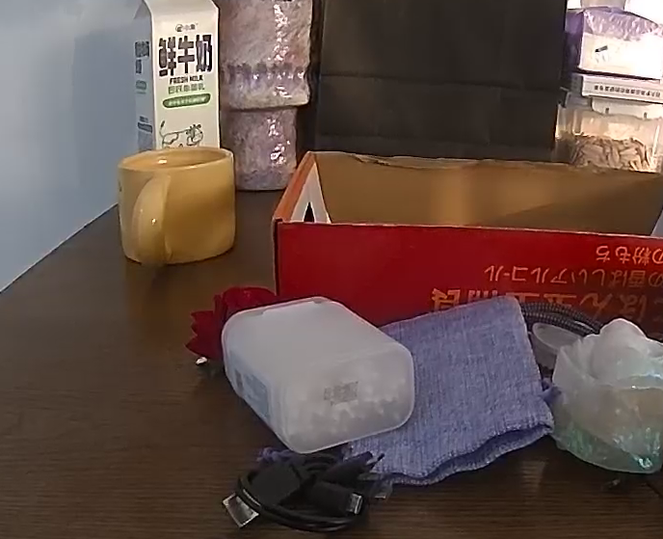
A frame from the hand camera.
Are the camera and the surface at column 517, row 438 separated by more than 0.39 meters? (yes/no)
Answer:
No.
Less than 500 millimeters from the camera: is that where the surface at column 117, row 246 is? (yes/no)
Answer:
No.
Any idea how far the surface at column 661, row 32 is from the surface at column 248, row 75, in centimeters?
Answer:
Somewhere around 43.9 centimeters.
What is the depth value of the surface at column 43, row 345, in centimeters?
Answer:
Close to 42.9 centimeters.
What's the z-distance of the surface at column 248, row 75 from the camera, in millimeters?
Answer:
Its depth is about 749 millimeters.
